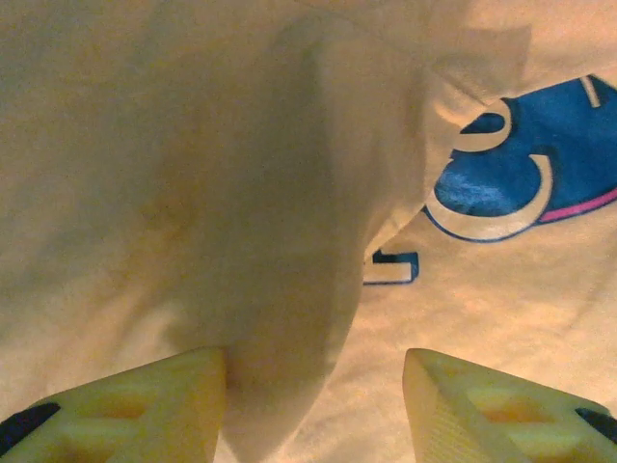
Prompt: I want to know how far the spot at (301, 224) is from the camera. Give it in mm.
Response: It's 99 mm away.

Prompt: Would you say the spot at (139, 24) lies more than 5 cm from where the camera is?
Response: yes

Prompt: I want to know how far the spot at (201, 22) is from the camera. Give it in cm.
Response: Depth: 11 cm.

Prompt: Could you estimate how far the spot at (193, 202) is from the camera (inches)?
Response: The spot at (193, 202) sits about 4 in away.

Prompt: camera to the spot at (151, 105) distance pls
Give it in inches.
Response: About 4 in.

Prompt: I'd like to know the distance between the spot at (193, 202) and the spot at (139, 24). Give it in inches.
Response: approx 2 in

